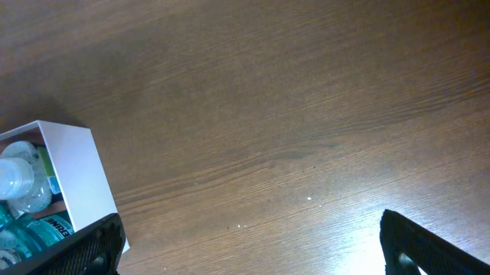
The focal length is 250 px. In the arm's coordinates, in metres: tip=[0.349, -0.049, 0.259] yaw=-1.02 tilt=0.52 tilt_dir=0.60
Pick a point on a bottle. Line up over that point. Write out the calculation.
Bottle: pixel (26, 192)
Going straight down, the gripper lands at: (249, 178)
Error right in the picture ≈ -0.232 m
Error up in the picture ≈ -0.009 m
Picture right, in the arm's axes = (cos(yaw), sin(yaw)) = (cos(-1.02), sin(-1.02)) = (0.523, -0.852)
Picture up, in the arm's axes = (-sin(yaw), cos(yaw)) = (0.852, 0.523)
Move = error right × picture right + error up × picture up = -0.232 × (0.523, -0.852) + (-0.009) × (0.852, 0.523) = (-0.129, 0.193) m
New position = tip + move = (0.349, -0.049) + (-0.129, 0.193) = (0.220, 0.144) m
Distance to move = √((-0.129)² + 0.193²) = 0.232 m
Lined up before moving (within 0.02 m)? 0.232 ≥ 0.02, so no
